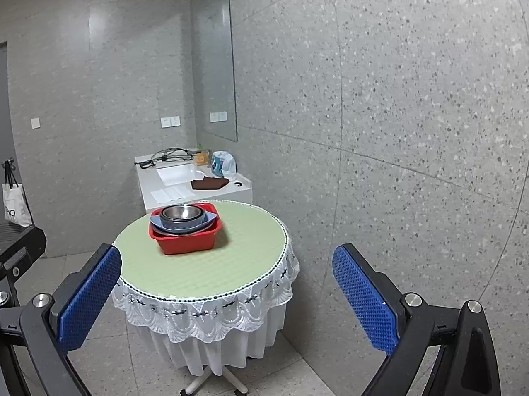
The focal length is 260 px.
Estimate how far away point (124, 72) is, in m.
1.907
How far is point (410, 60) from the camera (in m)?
0.453
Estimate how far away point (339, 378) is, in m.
0.858
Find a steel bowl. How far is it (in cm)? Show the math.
Position in the image: (183, 216)
Opposite edges: (160, 218), (204, 215)
Span in pixels = √((204 − 160)² + (218 − 215)²) = 44 px
Physical span ≈ 13.1 cm
Distance from the camera = focal length × physical span ÷ span in pixels = 260 × 13.1 ÷ 44 = 77.4 cm
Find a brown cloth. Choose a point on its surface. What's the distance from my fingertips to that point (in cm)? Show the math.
Where the fingertips would meet: pixel (232, 251), depth ≈ 12.9 cm
Brown cloth: pixel (208, 182), depth ≈ 147.6 cm
Ahead = object depth − fingertip depth = 147.6 − 12.9 = 134.7 cm
Right of the fingertips ≈ -12.2 cm
Down from the fingertips ≈ -2.9 cm
Straight-line distance = √(ahead² + right² + down²) = √(134.7² + (-12.2)² + (-2.9)²) = 135.3 cm
